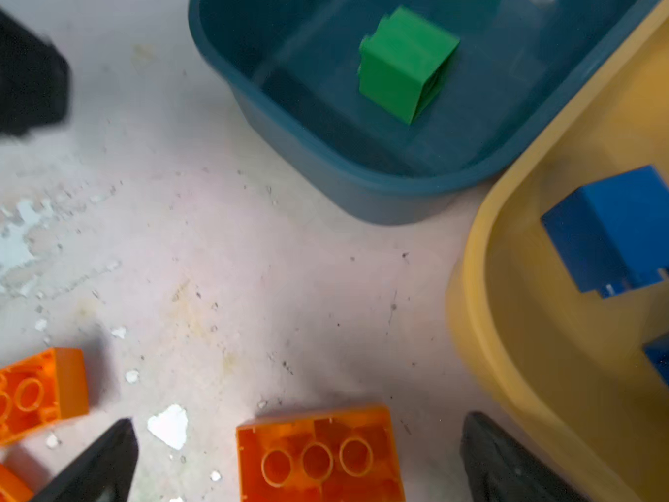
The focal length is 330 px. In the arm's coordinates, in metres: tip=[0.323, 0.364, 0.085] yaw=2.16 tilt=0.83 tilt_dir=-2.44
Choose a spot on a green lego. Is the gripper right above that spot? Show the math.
Green lego: at (403, 55)
Where the gripper would land: (305, 413)
Offset right in the image ~ 0.055 m
Offset up in the image ~ 0.159 m
Image right, in the arm's axes = (cos(yaw), sin(yaw)) = (cos(2.16), sin(2.16)) = (-0.556, 0.831)
Image up, in the arm's axes = (-sin(yaw), cos(yaw)) = (-0.831, -0.556)
Move = offset right * image right + offset up * image up = 0.055 * (-0.556, 0.831) + 0.159 * (-0.831, -0.556) = (-0.163, -0.043) m
New position = tip + move = (0.323, 0.364) + (-0.163, -0.043) = (0.160, 0.321) m
Length of the move = sqrt((-0.163)**2 + (-0.043)**2) = 0.169 m
Lined up (within 0.02 m)? 0.169 >= 0.02, so no
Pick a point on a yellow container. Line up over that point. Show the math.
Yellow container: at (548, 345)
Where the gripper would land: (305, 413)
Offset right in the image ~ 0.112 m
Offset up in the image ~ 0.026 m
Image right, in the arm's axes = (cos(yaw), sin(yaw)) = (cos(2.16), sin(2.16)) = (-0.556, 0.831)
Image up, in the arm's axes = (-sin(yaw), cos(yaw)) = (-0.831, -0.556)
Move = offset right * image right + offset up * image up = 0.112 * (-0.556, 0.831) + 0.026 * (-0.831, -0.556) = (-0.084, 0.079) m
New position = tip + move = (0.323, 0.364) + (-0.084, 0.079) = (0.239, 0.443) m
Length of the move = sqrt((-0.084)**2 + 0.079**2) = 0.115 m
Already lined up (within 0.02 m)? 0.115 >= 0.02, so no
